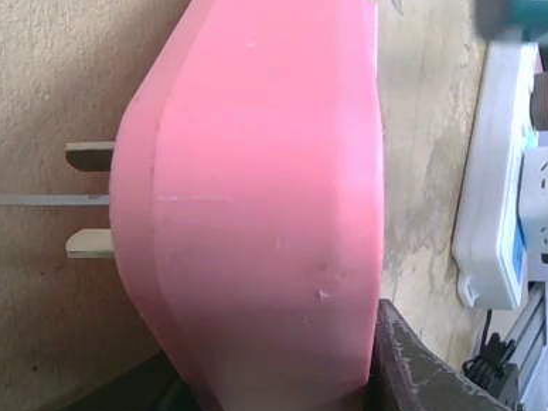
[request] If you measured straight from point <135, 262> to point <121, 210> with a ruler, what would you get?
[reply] 0.7 cm
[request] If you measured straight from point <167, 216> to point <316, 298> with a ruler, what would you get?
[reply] 2.1 cm
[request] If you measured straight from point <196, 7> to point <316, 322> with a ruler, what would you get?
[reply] 5.6 cm
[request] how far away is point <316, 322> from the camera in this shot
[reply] 8.1 cm
